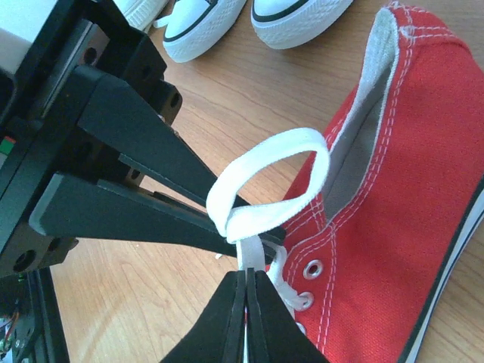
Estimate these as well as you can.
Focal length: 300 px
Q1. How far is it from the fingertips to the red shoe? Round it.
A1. 6 cm.

